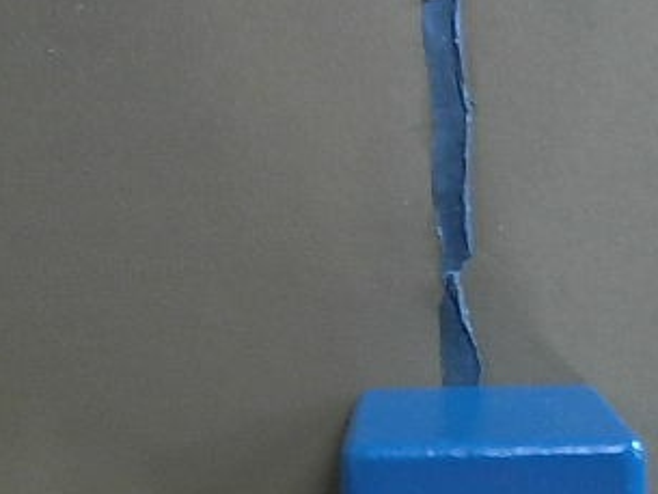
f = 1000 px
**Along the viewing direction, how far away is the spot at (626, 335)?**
20.9 cm

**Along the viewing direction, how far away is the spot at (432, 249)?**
21.1 cm

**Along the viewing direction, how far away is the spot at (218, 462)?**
21.8 cm

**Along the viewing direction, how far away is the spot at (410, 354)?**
21.3 cm

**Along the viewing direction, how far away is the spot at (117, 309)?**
21.8 cm

